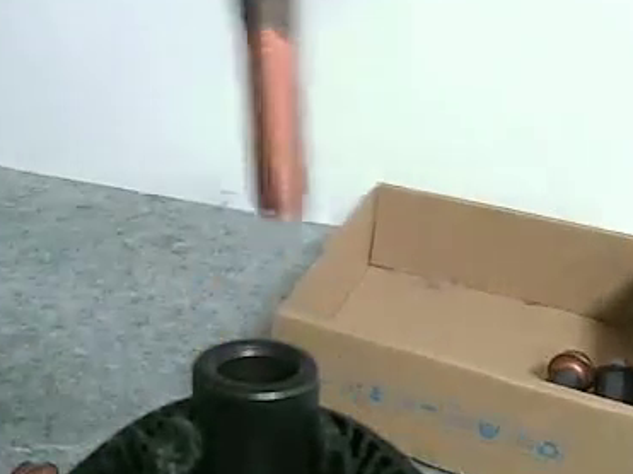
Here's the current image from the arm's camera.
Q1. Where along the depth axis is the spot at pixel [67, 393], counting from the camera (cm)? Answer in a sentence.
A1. The spot at pixel [67, 393] is at a depth of 33.1 cm.

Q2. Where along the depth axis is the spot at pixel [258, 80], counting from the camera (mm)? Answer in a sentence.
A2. The camera is separated from the spot at pixel [258, 80] by 119 mm.

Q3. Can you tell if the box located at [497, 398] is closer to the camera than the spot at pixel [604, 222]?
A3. Yes.

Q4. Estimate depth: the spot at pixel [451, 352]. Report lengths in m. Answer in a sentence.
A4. Relative to the camera, the spot at pixel [451, 352] sits at a depth of 0.375 m.

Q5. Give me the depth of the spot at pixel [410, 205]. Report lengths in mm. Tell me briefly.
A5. The spot at pixel [410, 205] sits 424 mm from the camera.

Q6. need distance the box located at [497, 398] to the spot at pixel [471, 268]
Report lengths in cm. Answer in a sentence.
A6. Measured in 3D, the distance from the box located at [497, 398] to the spot at pixel [471, 268] is 15.3 cm.

